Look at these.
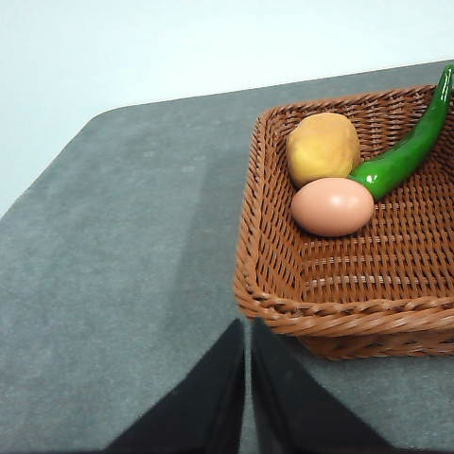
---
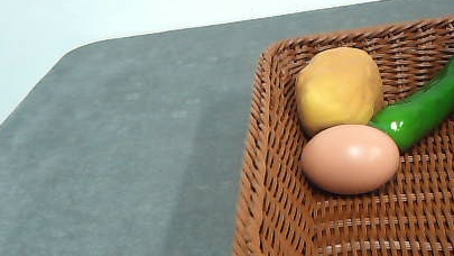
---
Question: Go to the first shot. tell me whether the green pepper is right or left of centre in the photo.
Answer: Right

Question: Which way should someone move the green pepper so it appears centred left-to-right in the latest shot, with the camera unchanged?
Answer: Left

